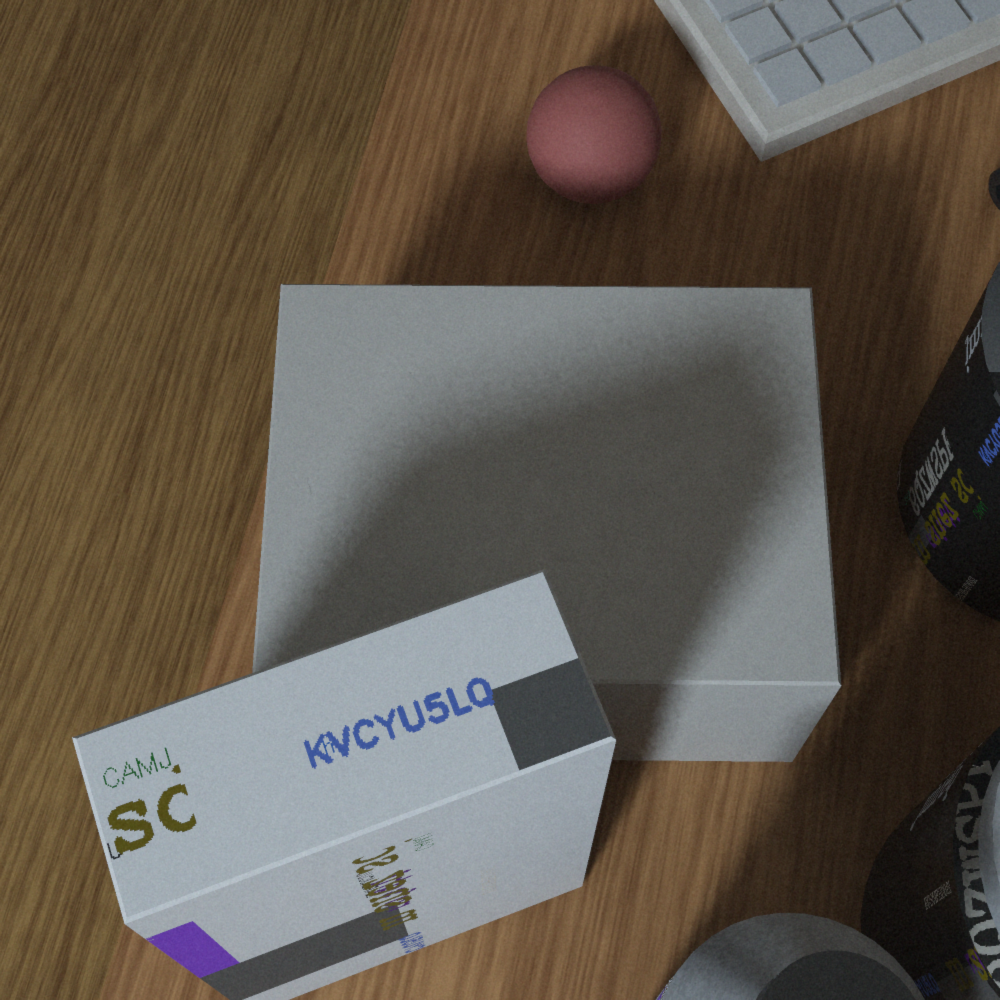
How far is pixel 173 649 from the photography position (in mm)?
1116

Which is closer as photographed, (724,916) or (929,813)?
(929,813)

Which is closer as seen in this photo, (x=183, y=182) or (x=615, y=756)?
(x=615, y=756)

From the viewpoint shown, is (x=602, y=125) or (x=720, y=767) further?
(x=602, y=125)

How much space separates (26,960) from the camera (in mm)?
1035

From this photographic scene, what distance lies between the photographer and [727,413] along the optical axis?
0.420 metres

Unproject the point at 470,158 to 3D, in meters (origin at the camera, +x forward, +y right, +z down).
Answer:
(0.541, -0.010, -0.113)

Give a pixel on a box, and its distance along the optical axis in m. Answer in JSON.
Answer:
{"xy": [357, 795], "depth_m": 0.300}

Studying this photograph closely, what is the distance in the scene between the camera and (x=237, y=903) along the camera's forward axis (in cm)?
31.1

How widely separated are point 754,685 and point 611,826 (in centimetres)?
8.2

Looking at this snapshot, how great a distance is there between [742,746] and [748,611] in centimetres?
6.1

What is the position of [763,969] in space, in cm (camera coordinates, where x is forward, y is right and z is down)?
(31.3, 5.0, 9.0)

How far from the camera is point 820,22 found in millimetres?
542

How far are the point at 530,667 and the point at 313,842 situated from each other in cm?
5.2

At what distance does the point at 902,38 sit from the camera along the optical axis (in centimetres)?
53.9

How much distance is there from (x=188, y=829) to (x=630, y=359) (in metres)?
0.184

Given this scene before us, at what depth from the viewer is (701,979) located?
0.325 m

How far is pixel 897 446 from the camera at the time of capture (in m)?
0.499
